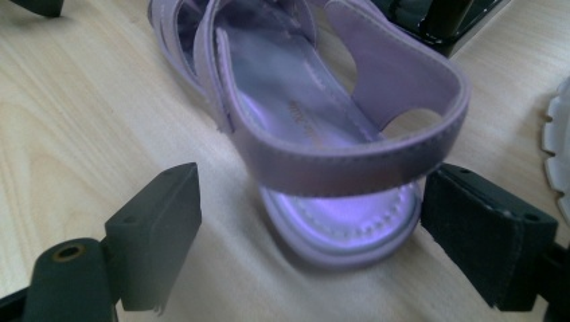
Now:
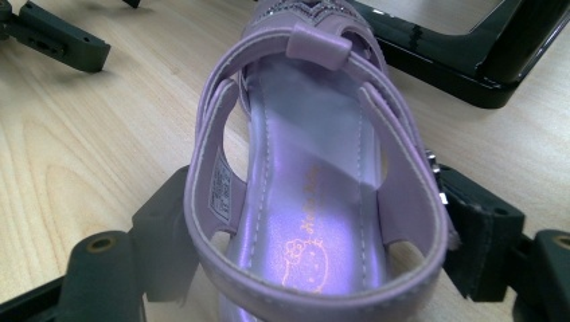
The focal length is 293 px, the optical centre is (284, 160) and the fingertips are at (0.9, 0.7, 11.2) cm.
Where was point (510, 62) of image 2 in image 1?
[446, 18]
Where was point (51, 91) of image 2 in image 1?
[7, 34]
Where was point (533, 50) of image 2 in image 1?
[466, 5]
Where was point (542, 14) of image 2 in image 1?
out of view
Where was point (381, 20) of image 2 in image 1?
out of view
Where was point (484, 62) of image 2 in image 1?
[425, 19]
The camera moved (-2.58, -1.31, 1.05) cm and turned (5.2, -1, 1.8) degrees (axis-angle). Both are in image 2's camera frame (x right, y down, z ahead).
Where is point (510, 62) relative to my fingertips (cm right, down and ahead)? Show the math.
Match in image 1: (446, 18)
Lens distortion: small
Without the rotation = (446, 18) rotated by (-5.2, 1, -1.8) degrees = (442, 44)
Parallax in x = 442 - 510 = -68 px
Pixels from centre = 442 - 284 = 158 px
Depth = (focal length * move right - pixels from centre * move ahead) / parallax = (293 * (-2.58) - 158 * 1.05) / (-68) = (-755.94 - 165.9) / (-68) = -921.84 / (-68) = 13.6 cm
Right of the camera = (x - centre x) * depth / focal length = (510 - 284) * 13.6 / 293 = 10.5 cm
Down from the camera = (y - centre y) * depth / focal length = (62 - 160) * 13.6 / 293 = -4.5 cm
Offset = (right, down, depth) - fingertips = (10.5, -4.5, 13.6) - (0.9, 0.7, 11.2) = (9.6, -5.2, 2.4) cm
If I closed now, would that point be between the fingertips? no
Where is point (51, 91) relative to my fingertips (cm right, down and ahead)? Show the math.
Match in image 1: (7, 34)
Lens distortion: small
Without the rotation = (7, 34) rotated by (-5.2, 1, -1.8) degrees = (22, 74)
Parallax in x = 22 - 51 = -29 px
Pixels from centre = 22 - 284 = -262 px
Depth = (focal length * move right - pixels from centre * move ahead) / parallax = (293 * (-2.58) - (-262) * 1.05) / (-29) = (-755.94 - (-275.1)) / (-29) = -480.84 / (-29) = 16.6 cm
Right of the camera = (x - centre x) * depth / focal length = (51 - 284) * 16.6 / 293 = -13.2 cm
Down from the camera = (y - centre y) * depth / focal length = (91 - 160) * 16.6 / 293 = -3.9 cm
Offset = (right, down, depth) - fingertips = (-13.2, -3.9, 16.6) - (0.9, 0.7, 11.2) = (-14.1, -4.6, 5.4) cm
If I closed now, would that point be between the fingertips? no
